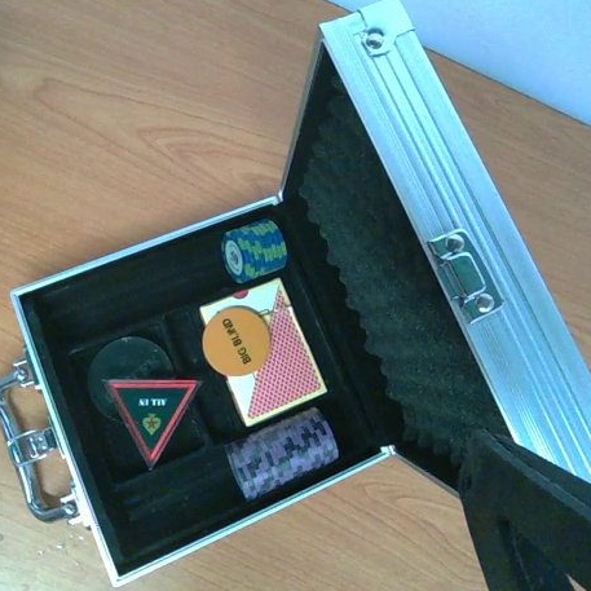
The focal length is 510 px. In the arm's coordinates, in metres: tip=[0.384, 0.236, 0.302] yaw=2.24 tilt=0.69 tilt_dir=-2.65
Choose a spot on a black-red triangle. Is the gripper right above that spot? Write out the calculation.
Black-red triangle: at (154, 417)
Where the gripper would land: (176, 413)
Offset right in the image ≈ -0.015 m
Offset up in the image ≈ -0.002 m
Image right, in the arm's axes = (cos(yaw), sin(yaw)) = (cos(2.24), sin(2.24)) = (-0.620, 0.784)
Image up, in the arm's axes = (-sin(yaw), cos(yaw)) = (-0.784, -0.620)
Move = offset right × image right + offset up × image up = -0.015 × (-0.620, 0.784) + (-0.002) × (-0.784, -0.620) = (0.011, -0.011) m
Goal = tip + move = (0.384, 0.236) + (0.011, -0.011) = (0.395, 0.225) m
Distance to move = √(0.011² + (-0.011)²) = 0.016 m
Lined up (within 0.02 m)? 0.016 < 0.02, so yes
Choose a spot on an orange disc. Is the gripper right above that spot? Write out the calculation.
Orange disc: at (239, 342)
Where the gripper would land: (176, 413)
Offset right in the image ≈ 0.044 m
Offset up in the image ≈ 0.051 m
Image right, in the arm's axes = (cos(yaw), sin(yaw)) = (cos(2.24), sin(2.24)) = (-0.620, 0.784)
Image up, in the arm's axes = (-sin(yaw), cos(yaw)) = (-0.784, -0.620)
Move = offset right × image right + offset up × image up = 0.044 × (-0.620, 0.784) + 0.051 × (-0.784, -0.620) = (-0.067, 0.003) m
Goal = tip + move = (0.384, 0.236) + (-0.067, 0.003) = (0.317, 0.239) m
Distance to move = √((-0.067)² + 0.003²) = 0.067 m
Lined up (within 0.02 m)? 0.067 ≥ 0.02, so no
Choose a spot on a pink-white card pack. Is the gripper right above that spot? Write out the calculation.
Pink-white card pack: at (283, 366)
Where the gripper would land: (176, 413)
Offset right in the image ≈ 0.076 m
Offset up in the image ≈ 0.034 m
Image right, in the arm's axes = (cos(yaw), sin(yaw)) = (cos(2.24), sin(2.24)) = (-0.620, 0.784)
Image up, in the arm's axes = (-sin(yaw), cos(yaw)) = (-0.784, -0.620)
Move = offset right × image right + offset up × image up = 0.076 × (-0.620, 0.784) + 0.034 × (-0.784, -0.620) = (-0.074, 0.039) m
Goal = tip + move = (0.384, 0.236) + (-0.074, 0.039) = (0.310, 0.275) m
Distance to move = √((-0.074)² + 0.039²) = 0.084 m
Lined up (within 0.02 m)? 0.084 ≥ 0.02, so no
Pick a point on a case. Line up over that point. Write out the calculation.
Case: at (144, 508)
Where the gripper would land: (176, 413)
Offset right in the image ≈ -0.020 m
Offset up in the image ≈ -0.066 m
Image right, in the arm's axes = (cos(yaw), sin(yaw)) = (cos(2.24), sin(2.24)) = (-0.620, 0.784)
Image up, in the arm's axes = (-sin(yaw), cos(yaw)) = (-0.784, -0.620)
Move = offset right × image right + offset up × image up = -0.020 × (-0.620, 0.784) + (-0.066) × (-0.784, -0.620) = (0.064, 0.025) m
Goal = tip + move = (0.384, 0.236) + (0.064, 0.025) = (0.448, 0.261) m
Distance to move = √(0.064² + 0.025²) = 0.069 m
Lined up already (within 0.02 m)? 0.069 ≥ 0.02, so no
